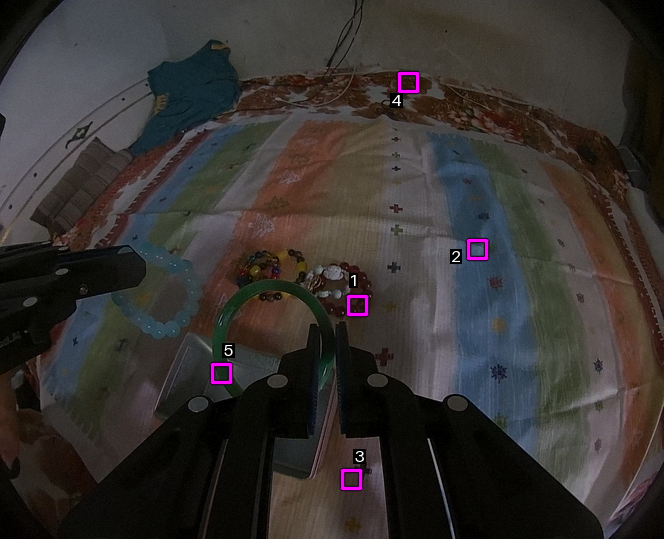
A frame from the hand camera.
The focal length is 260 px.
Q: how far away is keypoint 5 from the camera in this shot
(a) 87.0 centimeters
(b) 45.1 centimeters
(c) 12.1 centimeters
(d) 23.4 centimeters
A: c
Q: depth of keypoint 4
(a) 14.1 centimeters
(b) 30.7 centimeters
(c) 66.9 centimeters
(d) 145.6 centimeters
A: c
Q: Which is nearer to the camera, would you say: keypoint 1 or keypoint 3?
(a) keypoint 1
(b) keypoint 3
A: b
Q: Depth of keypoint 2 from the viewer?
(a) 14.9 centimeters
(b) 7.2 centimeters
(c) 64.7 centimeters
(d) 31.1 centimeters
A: d
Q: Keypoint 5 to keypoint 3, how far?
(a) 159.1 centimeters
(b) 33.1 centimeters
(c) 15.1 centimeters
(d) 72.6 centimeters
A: c
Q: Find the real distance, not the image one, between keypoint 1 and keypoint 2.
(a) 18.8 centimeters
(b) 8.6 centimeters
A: a
